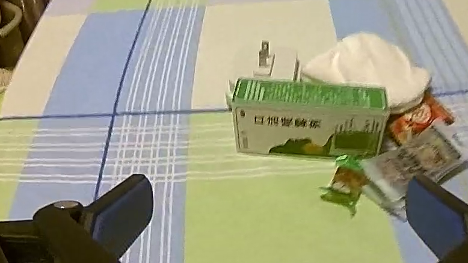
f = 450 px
the spot where the green box near (280,117) is: what camera-relative move (left/right, up/down, forward/back) gets the white cloth near (360,58) there?
left by 6.8 cm, then down by 4.5 cm, then back by 5.2 cm

Is the green box near (280,117) narrow enough to fit in a gripper that opens to 4 cm? Yes or no?
no

In this photo, which way must the small green packet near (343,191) travel vertically to reach the white cloth near (360,58): up or down?
up

